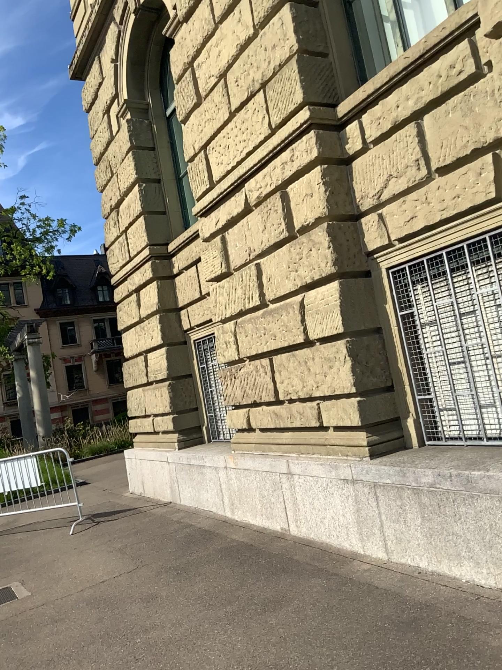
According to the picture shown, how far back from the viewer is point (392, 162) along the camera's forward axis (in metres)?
4.49

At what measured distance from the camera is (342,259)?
4.82 m

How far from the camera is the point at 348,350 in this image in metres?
4.75

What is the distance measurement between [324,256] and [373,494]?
2.03 meters

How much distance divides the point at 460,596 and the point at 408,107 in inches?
136

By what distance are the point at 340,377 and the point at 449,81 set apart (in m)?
2.40

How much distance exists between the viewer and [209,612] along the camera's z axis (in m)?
3.84

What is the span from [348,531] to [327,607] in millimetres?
957

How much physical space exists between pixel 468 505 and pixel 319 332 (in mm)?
1870

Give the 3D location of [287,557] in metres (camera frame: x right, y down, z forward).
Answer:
(0.31, 1.88, 4.57)

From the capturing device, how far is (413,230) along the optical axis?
439 cm

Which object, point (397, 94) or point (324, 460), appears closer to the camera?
point (397, 94)

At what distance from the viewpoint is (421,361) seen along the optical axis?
4750 mm

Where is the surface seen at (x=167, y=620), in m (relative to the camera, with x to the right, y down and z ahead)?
(-0.56, 1.99, 3.80)

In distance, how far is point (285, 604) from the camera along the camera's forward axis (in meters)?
3.77

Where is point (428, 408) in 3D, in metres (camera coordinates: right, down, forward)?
(1.51, 0.68, 4.72)

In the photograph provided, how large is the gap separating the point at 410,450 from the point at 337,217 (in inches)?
81.7

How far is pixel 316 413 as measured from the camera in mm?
4938

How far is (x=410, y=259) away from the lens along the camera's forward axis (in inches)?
178
